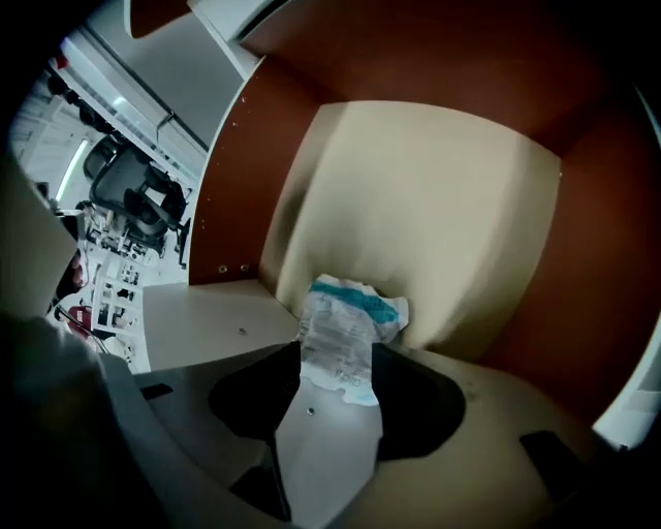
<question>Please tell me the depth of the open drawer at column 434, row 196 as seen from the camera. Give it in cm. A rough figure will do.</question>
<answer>about 12 centimeters</answer>
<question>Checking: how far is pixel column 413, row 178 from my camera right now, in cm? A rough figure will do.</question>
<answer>about 13 centimeters</answer>
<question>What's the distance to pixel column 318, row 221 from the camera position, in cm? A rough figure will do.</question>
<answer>about 18 centimeters</answer>
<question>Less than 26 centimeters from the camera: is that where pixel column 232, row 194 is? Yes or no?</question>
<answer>yes</answer>
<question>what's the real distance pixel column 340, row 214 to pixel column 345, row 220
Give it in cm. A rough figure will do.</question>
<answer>about 1 centimeter</answer>
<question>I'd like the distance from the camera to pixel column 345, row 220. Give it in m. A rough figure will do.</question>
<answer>about 0.17 meters</answer>
